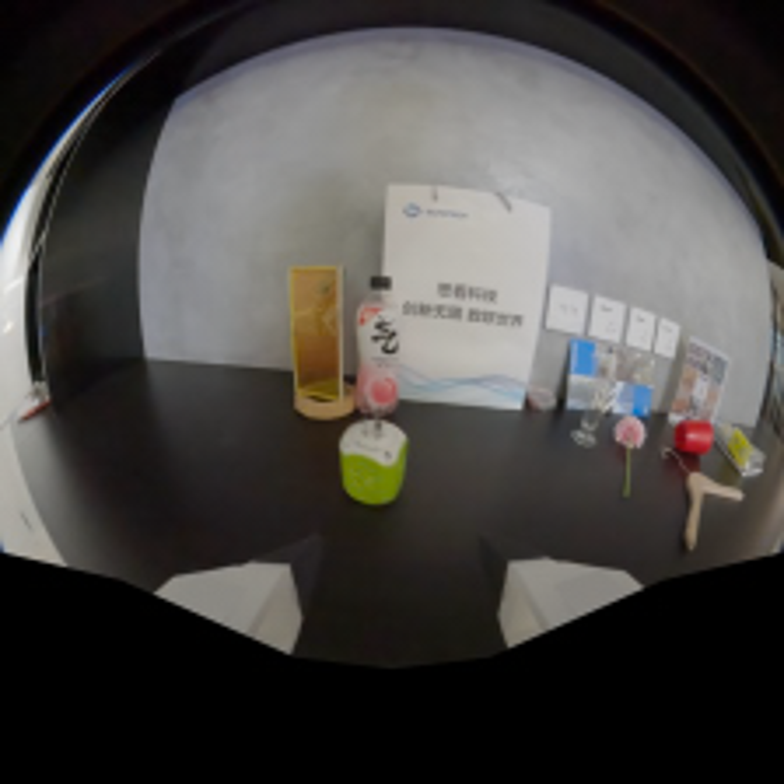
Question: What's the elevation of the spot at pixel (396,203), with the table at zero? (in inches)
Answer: 12.6 inches

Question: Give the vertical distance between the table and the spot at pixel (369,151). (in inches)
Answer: 18.1 inches

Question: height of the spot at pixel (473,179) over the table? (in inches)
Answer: 16.0 inches

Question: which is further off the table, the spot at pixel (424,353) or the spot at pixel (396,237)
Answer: the spot at pixel (396,237)

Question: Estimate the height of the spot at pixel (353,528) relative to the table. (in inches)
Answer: 0.0 inches

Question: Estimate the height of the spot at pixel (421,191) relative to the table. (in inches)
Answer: 13.5 inches

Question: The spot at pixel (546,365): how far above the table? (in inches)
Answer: 2.5 inches

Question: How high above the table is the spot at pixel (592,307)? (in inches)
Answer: 7.8 inches

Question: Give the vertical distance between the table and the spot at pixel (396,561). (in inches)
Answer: 0.0 inches

